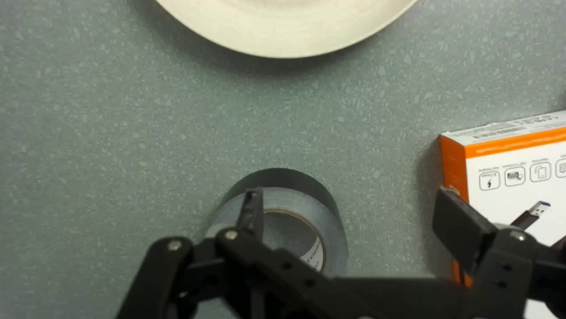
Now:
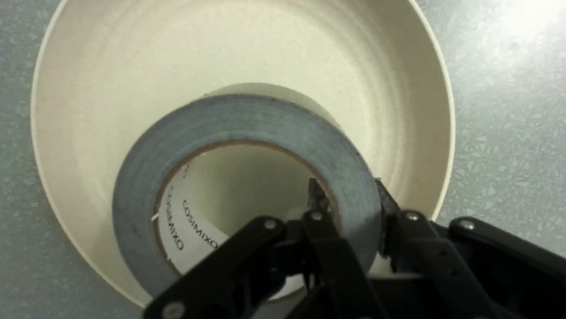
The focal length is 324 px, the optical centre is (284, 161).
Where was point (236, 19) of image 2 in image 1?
out of view
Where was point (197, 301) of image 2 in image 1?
on the gripper
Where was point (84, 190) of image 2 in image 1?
out of view
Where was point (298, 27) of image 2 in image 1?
out of view
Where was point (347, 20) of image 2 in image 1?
out of view
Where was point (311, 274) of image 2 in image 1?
on the gripper
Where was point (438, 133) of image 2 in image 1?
out of view
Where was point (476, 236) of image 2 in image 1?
on the gripper
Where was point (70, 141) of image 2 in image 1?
out of view
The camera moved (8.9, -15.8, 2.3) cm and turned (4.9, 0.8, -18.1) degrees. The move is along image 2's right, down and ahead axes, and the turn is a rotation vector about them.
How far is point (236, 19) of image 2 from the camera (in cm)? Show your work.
Same point in image 1: out of view, so can't triangulate
Depth by eye: about 20.9 cm
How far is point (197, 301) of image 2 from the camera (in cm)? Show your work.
Same point in image 1: it moves with the camera, so can't triangulate
Depth by eye: about 8.5 cm
